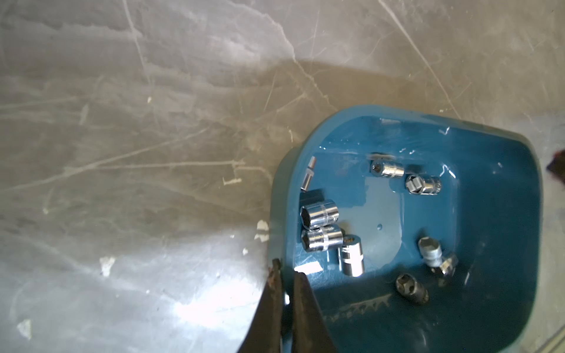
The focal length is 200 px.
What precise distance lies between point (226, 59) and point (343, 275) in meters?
0.186

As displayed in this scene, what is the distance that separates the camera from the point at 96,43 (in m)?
0.112

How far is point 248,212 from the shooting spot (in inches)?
5.66

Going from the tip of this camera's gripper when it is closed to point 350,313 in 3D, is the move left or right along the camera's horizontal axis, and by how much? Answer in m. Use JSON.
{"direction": "right", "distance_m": 0.058}

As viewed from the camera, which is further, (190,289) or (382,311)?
(382,311)

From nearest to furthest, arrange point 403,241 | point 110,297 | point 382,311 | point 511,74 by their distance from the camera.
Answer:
point 110,297 → point 382,311 → point 403,241 → point 511,74

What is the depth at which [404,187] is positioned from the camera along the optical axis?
19.5 cm

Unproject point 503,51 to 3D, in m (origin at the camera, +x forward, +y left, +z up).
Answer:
(0.264, -0.296, 0.151)

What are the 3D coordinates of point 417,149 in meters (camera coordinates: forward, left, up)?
(0.186, -0.127, 0.019)

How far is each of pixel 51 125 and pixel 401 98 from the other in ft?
0.861

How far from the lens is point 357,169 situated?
17.5cm

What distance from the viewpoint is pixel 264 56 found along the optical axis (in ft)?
0.481

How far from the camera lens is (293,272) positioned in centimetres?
8.4

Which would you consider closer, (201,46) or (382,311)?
(201,46)

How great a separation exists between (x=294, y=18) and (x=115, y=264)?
200mm

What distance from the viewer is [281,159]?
0.500 feet

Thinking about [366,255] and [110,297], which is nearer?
[110,297]

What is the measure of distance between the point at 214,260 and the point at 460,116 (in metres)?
0.296

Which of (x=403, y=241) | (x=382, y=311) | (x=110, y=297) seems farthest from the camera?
(x=403, y=241)

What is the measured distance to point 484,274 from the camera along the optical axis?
19.2 cm

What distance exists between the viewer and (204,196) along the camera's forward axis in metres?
0.133

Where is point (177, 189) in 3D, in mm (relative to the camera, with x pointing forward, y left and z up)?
(127, 68, -11)

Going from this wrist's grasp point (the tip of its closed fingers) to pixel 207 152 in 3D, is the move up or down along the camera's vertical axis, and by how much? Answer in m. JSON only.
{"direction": "up", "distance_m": 0.063}

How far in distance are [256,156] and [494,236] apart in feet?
0.792

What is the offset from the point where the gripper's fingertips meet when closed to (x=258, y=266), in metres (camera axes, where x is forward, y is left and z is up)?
(0.052, 0.019, -0.016)

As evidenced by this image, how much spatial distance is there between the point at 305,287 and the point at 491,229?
8.95 inches

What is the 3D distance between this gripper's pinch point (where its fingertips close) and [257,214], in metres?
0.058
